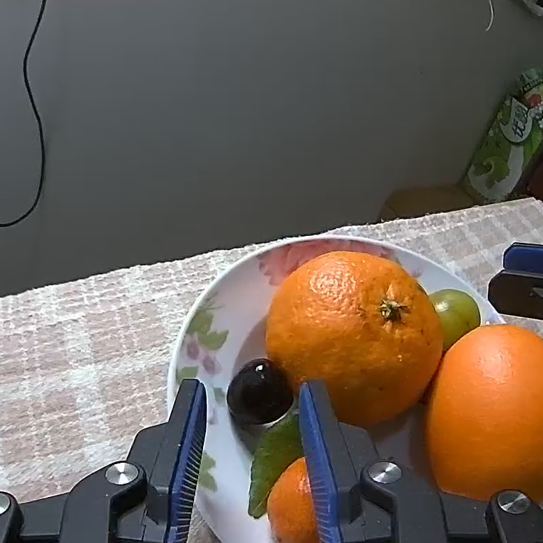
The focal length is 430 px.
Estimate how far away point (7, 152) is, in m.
0.397
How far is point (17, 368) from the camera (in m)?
0.175
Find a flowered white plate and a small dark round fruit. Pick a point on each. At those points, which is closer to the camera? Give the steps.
Flowered white plate: pixel (224, 329), depth ≈ 18.0 cm
Small dark round fruit: pixel (259, 396), depth ≈ 15.6 cm
Compare the depths: 15.6 < 18.0
Closer to the camera: small dark round fruit
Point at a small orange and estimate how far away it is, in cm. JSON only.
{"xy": [503, 405], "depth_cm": 12.3}
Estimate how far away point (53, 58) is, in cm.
35.4
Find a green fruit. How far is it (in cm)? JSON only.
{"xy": [456, 310], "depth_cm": 18.6}
